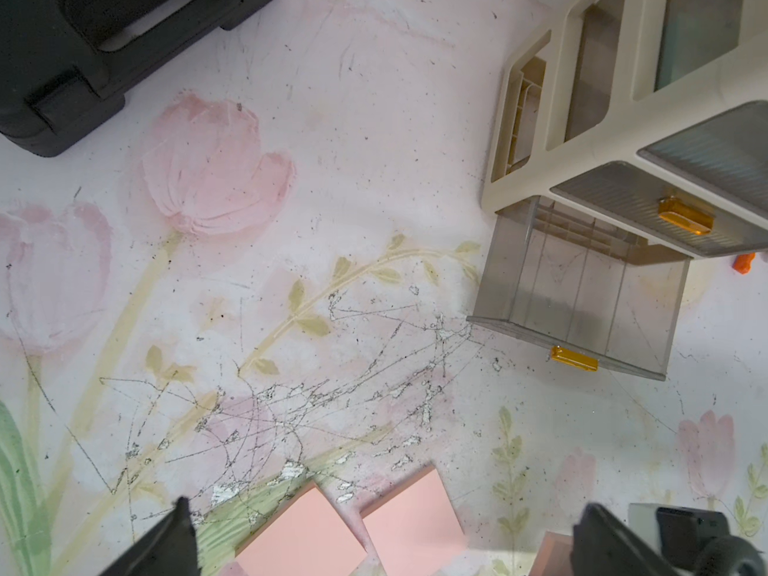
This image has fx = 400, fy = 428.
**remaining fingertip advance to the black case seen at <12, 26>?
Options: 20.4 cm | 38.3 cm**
20.4 cm

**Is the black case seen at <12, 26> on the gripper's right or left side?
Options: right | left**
left

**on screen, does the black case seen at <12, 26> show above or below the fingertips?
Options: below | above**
above

